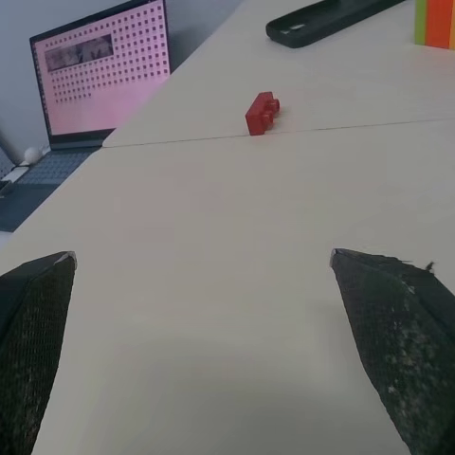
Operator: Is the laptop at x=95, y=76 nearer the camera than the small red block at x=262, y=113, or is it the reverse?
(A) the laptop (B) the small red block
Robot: (B) the small red block
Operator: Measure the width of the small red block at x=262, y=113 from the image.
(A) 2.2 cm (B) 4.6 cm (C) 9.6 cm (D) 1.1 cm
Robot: (A) 2.2 cm
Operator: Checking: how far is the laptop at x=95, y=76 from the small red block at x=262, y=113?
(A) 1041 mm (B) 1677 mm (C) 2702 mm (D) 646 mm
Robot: (D) 646 mm
